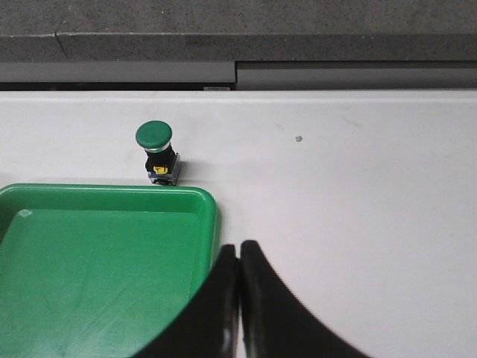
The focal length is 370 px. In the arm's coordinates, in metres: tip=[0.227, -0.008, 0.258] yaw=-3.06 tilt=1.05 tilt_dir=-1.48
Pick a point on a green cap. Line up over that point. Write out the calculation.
Green cap: at (154, 133)
Spot straight below the gripper: below the image
Gap right in the image ≈ -0.093 m
Gap up in the image ≈ 0.225 m
Image right, in the arm's axes = (cos(yaw), sin(yaw)) = (cos(-3.06), sin(-3.06)) = (-0.997, -0.082)
Image up, in the arm's axes = (-sin(yaw), cos(yaw)) = (0.082, -0.997)
Move = gap right × image right + gap up × image up = -0.093 × (-0.997, -0.082) + 0.225 × (0.082, -0.997) = (0.111, -0.217) m
Target = tip + move = (0.227, -0.008) + (0.111, -0.217) = (0.338, -0.225) m
Distance to move = √(0.111² + (-0.217)²) = 0.244 m
Already lined up (within 0.02 m)? 0.244 ≥ 0.02, so no
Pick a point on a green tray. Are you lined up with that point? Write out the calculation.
Green tray: at (103, 262)
Spot straight below the gripper: below the image
Gap right in the image ≈ -0.149 m
Gap up in the image ≈ 0.121 m
Image right, in the arm's axes = (cos(yaw), sin(yaw)) = (cos(-3.06), sin(-3.06)) = (-0.997, -0.082)
Image up, in the arm's axes = (-sin(yaw), cos(yaw)) = (0.082, -0.997)
Move = gap right × image right + gap up × image up = -0.149 × (-0.997, -0.082) + 0.121 × (0.082, -0.997) = (0.158, -0.108) m
Target = tip + move = (0.227, -0.008) + (0.158, -0.108) = (0.385, -0.116) m
Distance to move = √(0.158² + (-0.108)²) = 0.191 m
Lined up (within 0.02 m)? 0.191 ≥ 0.02, so no
